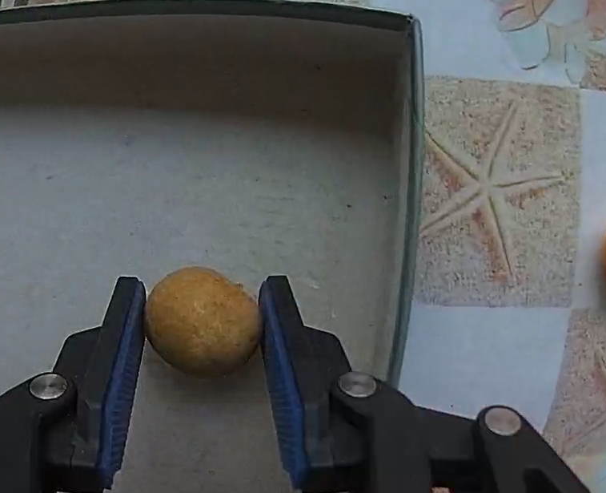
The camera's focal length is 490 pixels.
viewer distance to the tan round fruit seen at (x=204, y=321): 10.9 centimetres
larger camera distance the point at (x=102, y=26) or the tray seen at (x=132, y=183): The tray seen at (x=132, y=183)
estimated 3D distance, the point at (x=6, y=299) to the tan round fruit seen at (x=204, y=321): 8.0 centimetres
